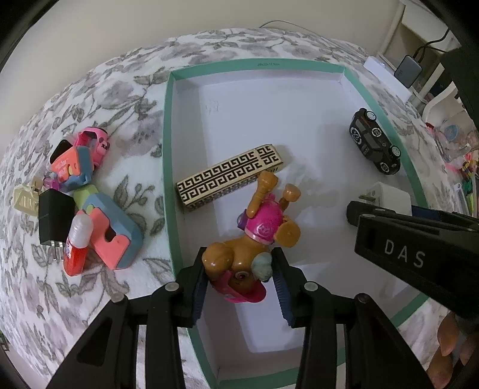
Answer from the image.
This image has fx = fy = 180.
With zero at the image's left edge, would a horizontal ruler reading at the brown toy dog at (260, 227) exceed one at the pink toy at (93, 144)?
Yes.
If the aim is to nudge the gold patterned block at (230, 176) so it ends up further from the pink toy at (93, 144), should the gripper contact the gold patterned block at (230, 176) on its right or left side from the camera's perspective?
Left.
